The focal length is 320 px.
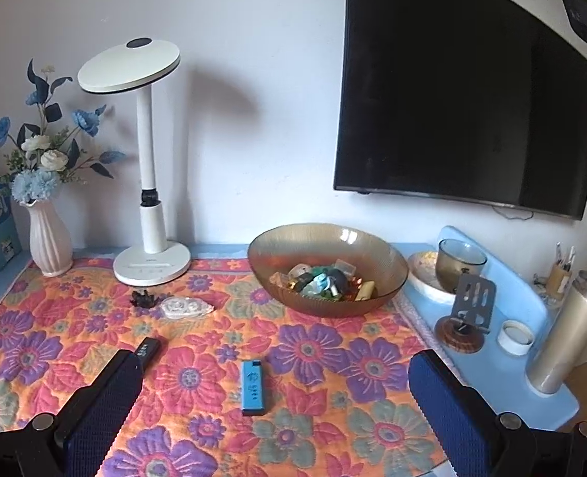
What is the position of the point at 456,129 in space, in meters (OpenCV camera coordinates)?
(0.349, -0.236, 0.592)

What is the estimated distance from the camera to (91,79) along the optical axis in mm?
337

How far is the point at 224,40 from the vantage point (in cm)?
53.7

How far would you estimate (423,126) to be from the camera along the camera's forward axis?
58.0 centimetres

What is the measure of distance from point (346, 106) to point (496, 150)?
15.56 inches

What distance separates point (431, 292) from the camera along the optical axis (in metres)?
0.542

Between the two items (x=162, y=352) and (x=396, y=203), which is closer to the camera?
(x=162, y=352)

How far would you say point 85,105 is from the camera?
0.529 meters

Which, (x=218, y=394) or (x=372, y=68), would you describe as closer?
(x=218, y=394)

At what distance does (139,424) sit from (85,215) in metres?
0.540

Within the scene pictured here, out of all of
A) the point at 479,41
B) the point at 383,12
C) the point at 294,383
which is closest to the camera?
the point at 294,383

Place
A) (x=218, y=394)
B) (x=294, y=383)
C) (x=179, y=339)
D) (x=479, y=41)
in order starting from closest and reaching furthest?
(x=218, y=394) → (x=294, y=383) → (x=179, y=339) → (x=479, y=41)

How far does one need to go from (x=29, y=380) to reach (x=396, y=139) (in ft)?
2.407

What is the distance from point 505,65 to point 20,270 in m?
1.220

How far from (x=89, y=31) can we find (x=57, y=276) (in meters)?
0.523

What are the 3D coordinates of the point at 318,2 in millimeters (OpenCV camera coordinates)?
(61, -490, 525)

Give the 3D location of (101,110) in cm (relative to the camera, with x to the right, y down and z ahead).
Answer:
(-38.2, -26.9, 52.6)

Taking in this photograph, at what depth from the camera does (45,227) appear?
47.8 centimetres

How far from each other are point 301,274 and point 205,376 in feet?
0.834

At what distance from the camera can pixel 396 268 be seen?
1.747ft

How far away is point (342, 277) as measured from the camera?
508 millimetres

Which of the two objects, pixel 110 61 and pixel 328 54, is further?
pixel 328 54

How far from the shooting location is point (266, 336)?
1.433 ft
